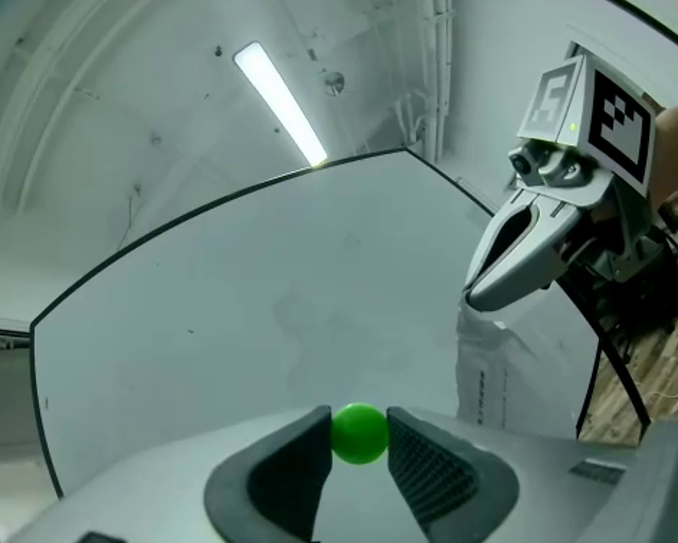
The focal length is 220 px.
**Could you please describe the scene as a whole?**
The view is a wide-angle one in an indoor space, with a bright elongated ceiling light above a large, pale, dark-edged panel. In the foreground, two dark gripper fingers are positioned on either side of a bright green ball. At the right, another gripper with black-and-white markers is at the top of a translucent bag, and a wood-look floor is partly visible beyond it.

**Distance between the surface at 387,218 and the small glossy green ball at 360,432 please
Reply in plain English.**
~0.44 m

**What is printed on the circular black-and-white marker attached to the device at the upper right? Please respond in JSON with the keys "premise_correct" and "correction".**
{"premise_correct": false, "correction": "The black-and-white marker on the device at the upper right is square rather than circular, and it bears a blocky pattern."}

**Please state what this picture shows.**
The picture shows a green ball between the dark fingers of a gripper, with a second gripper bearing square markers holding a translucent bag before a pale panel.

